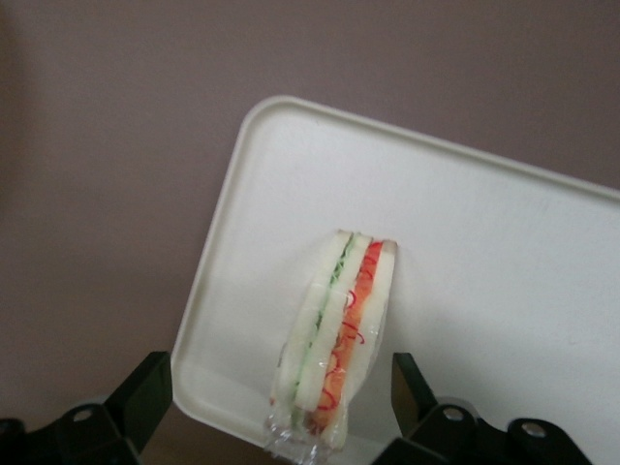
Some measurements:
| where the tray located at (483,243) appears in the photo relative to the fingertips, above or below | above |
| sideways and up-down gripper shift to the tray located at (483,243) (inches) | right 5.4, up 1.1 |
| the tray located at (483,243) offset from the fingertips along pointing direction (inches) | 4.5 |
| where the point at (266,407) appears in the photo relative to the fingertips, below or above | below |
